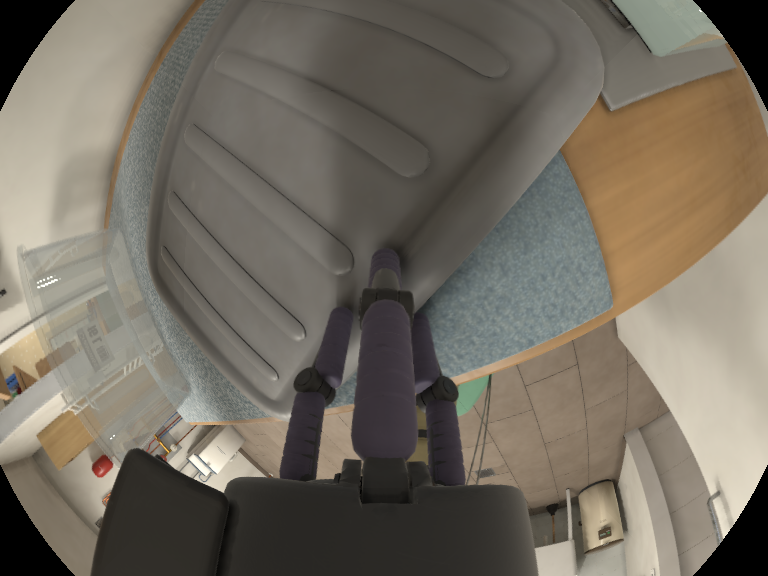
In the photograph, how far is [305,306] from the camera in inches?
6.14

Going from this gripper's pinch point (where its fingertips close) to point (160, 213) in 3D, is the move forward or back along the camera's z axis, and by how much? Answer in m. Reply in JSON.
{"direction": "forward", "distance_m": 0.049}

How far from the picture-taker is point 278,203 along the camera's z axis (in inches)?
5.23

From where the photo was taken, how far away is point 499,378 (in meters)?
1.125

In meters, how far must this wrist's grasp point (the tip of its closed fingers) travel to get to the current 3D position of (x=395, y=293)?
0.055

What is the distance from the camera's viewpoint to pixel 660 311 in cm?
43.0

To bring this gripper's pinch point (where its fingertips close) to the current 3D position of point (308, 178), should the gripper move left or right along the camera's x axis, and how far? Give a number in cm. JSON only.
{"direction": "left", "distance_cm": 3.9}

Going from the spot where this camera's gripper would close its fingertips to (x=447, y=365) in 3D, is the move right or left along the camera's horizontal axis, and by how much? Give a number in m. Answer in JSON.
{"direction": "right", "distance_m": 0.045}

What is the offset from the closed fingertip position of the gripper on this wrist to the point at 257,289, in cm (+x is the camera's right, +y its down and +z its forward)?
(-8.6, -1.2, 3.1)

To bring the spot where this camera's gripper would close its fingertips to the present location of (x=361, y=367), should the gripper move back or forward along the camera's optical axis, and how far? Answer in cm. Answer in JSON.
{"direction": "back", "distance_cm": 7.4}

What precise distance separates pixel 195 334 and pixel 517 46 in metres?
0.343

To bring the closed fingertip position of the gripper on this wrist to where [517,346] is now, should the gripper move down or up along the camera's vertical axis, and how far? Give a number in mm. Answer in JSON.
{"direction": "down", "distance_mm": 24}

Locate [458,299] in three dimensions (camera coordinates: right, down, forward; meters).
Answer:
(0.044, 0.007, 0.145)

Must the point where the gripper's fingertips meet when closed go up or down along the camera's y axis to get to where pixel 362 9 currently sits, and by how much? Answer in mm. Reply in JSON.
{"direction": "up", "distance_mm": 162}

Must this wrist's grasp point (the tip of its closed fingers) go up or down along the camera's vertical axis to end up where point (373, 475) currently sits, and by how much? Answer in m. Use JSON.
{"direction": "down", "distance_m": 0.019}

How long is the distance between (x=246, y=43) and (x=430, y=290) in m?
0.209

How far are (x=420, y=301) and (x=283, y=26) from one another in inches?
7.63

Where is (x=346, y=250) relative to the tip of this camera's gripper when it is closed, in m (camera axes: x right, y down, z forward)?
(-0.018, -0.033, 0.001)

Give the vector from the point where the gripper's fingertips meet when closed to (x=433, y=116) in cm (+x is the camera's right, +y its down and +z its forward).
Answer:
(2.4, -9.2, -3.4)

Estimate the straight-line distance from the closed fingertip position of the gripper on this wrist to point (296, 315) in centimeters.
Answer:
6.4
